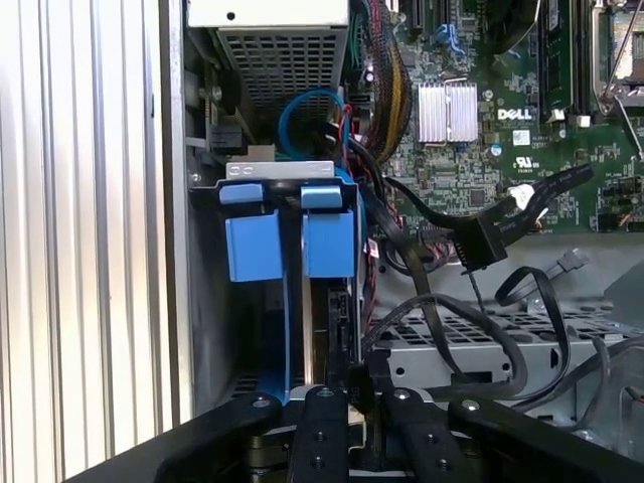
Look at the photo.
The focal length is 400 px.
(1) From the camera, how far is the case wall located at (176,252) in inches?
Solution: 5.9 in or so.
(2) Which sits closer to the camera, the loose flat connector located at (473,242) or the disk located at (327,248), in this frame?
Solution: The disk, it seems.
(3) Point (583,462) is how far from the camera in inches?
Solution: I'd estimate 3.1 in.
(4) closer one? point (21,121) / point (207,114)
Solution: That's point (207,114).
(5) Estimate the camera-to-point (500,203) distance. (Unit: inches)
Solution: I'd estimate 11.4 in.
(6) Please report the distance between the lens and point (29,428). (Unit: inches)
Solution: 12.3 in.
